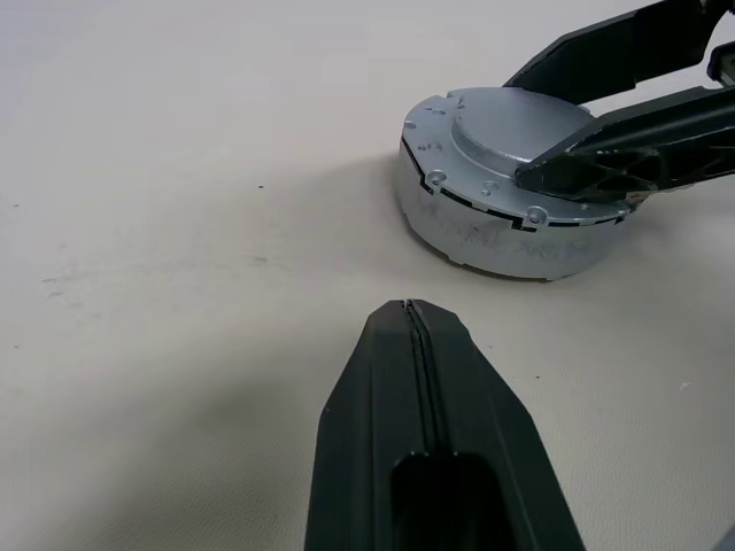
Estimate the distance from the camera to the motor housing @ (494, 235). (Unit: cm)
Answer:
15.1 cm.
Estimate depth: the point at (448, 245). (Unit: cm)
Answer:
16.3 cm.
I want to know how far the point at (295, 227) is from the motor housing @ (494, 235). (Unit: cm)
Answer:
7.5 cm.
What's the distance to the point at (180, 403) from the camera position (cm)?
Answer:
12.2 cm.
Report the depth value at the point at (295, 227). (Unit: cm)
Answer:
17.7 cm.
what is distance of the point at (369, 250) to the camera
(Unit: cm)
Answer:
17.1 cm.
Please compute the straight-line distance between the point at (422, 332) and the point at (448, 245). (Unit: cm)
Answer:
9.1 cm.
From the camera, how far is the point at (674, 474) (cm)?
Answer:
11.8 cm.
